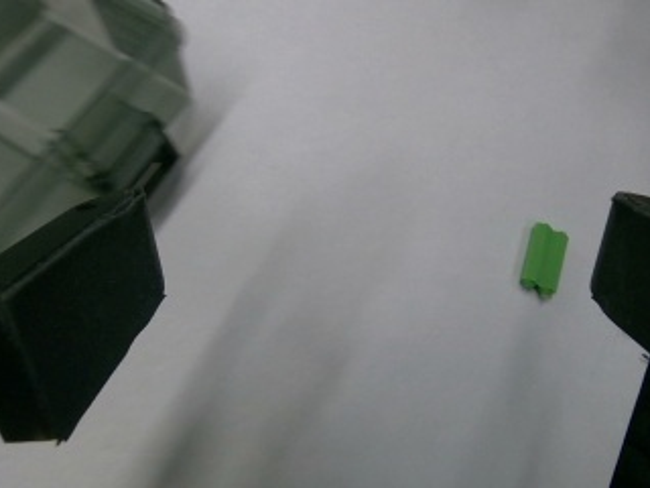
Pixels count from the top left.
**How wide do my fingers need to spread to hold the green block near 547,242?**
1.3 cm

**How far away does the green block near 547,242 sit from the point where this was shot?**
16.3 cm

